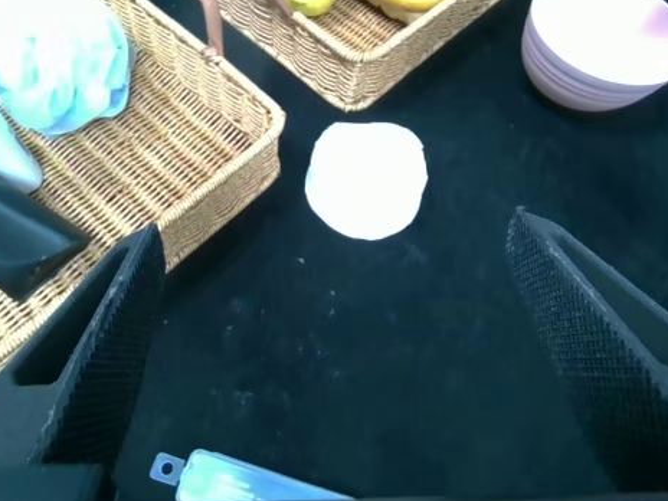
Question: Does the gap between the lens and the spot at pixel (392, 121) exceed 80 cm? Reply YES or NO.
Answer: NO

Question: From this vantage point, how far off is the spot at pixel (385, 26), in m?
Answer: 0.501 m

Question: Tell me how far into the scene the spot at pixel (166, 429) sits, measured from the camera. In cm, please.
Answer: 31.1 cm

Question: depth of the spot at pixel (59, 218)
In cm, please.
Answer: 30.0 cm

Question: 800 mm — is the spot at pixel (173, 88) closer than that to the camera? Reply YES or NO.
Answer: YES

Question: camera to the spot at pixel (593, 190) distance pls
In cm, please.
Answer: 44.9 cm

